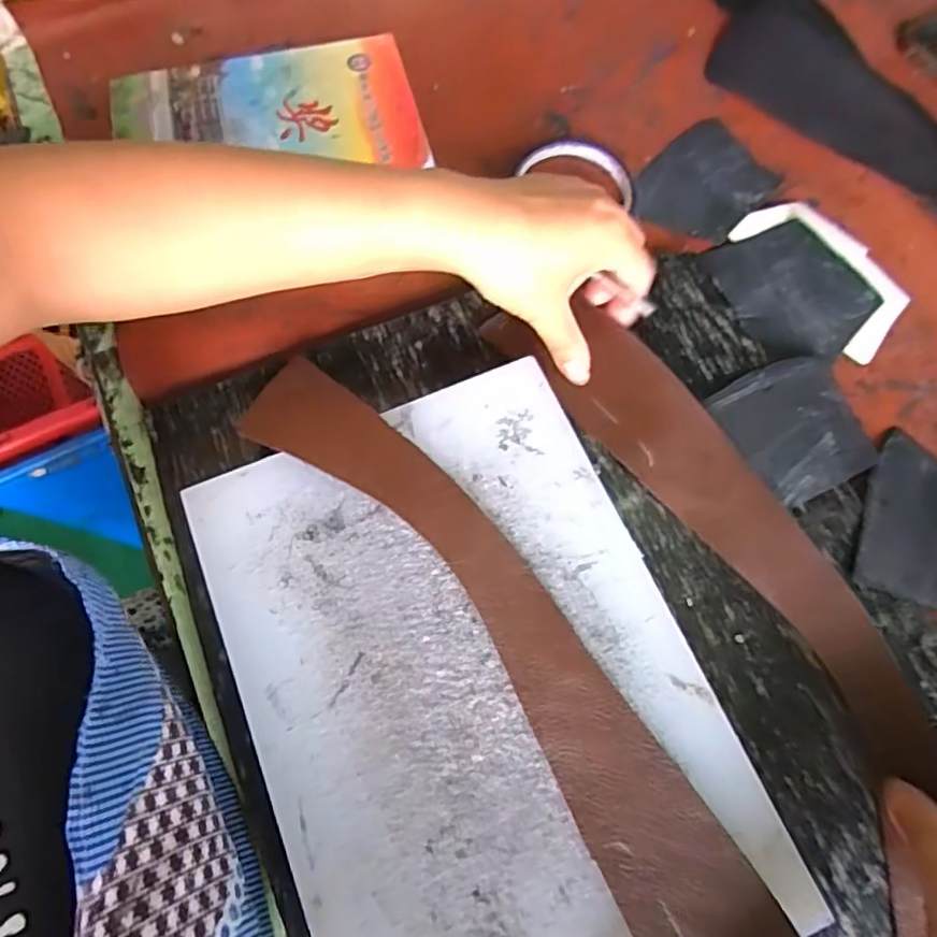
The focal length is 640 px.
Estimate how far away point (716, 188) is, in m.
0.444
